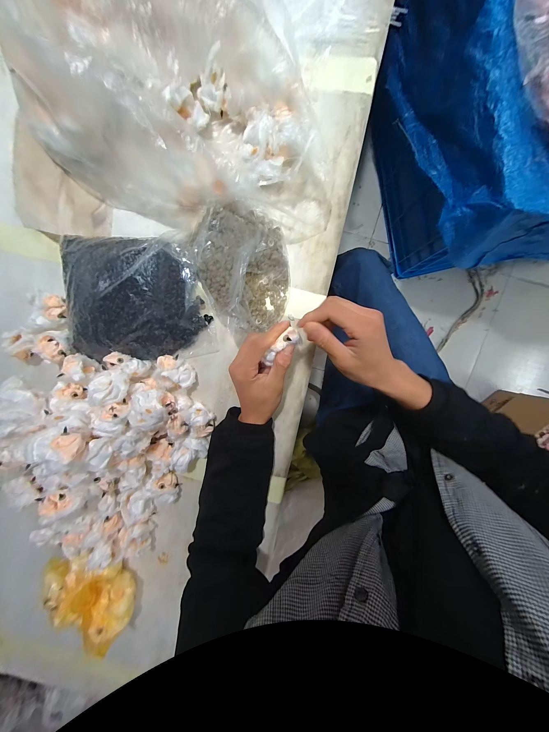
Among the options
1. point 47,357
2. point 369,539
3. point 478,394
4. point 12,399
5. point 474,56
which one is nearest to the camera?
point 369,539

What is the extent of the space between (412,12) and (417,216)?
458 mm

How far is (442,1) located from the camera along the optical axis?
0.53m

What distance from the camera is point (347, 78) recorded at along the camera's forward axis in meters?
0.33

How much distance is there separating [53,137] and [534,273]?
5.076ft

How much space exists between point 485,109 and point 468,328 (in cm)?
74.6

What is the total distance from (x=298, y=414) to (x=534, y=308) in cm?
132.0

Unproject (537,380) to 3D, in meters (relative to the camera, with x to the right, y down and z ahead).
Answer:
(1.165, 0.067, 1.035)

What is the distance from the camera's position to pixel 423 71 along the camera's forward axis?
613 millimetres

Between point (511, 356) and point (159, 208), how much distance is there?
1427 mm

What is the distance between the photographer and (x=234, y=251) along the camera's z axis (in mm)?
349

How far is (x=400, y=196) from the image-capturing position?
868 mm

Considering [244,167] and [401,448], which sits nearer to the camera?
[244,167]

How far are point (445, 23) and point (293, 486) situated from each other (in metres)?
1.45

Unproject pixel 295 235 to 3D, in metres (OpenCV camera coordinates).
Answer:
(0.032, -0.198, 0.356)

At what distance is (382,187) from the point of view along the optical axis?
0.95 meters

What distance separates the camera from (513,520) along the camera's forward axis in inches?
9.14

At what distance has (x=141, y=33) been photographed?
0.24 meters

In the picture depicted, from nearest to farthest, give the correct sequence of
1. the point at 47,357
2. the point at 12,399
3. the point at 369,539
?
the point at 369,539 < the point at 12,399 < the point at 47,357

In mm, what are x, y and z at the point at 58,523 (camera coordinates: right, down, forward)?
(-340, 248, 368)

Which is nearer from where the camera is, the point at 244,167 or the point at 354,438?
the point at 244,167

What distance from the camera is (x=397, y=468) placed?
405mm
